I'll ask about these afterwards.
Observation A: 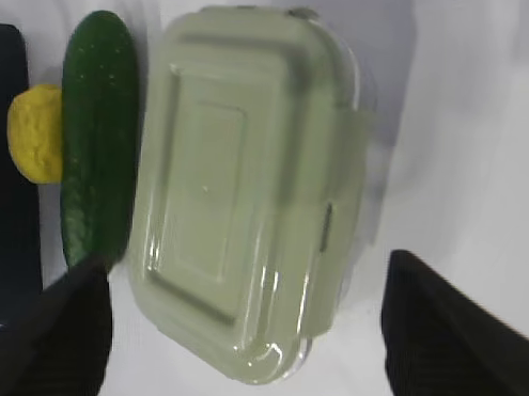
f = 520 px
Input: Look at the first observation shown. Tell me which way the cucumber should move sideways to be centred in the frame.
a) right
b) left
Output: a)
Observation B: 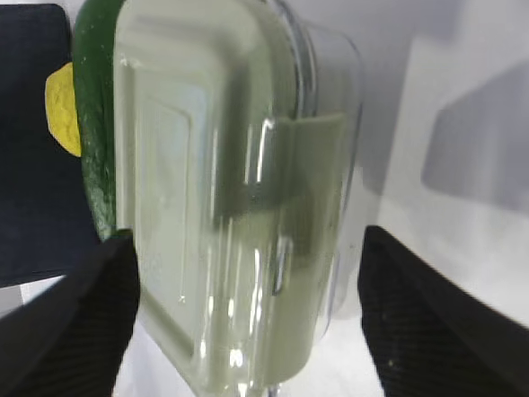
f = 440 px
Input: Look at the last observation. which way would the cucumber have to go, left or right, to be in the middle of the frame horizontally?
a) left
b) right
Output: b)
